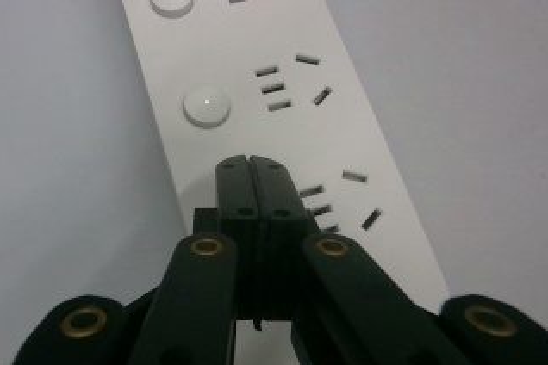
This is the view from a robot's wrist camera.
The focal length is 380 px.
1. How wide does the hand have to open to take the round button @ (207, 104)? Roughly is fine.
14 mm
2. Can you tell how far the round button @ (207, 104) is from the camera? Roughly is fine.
120 mm
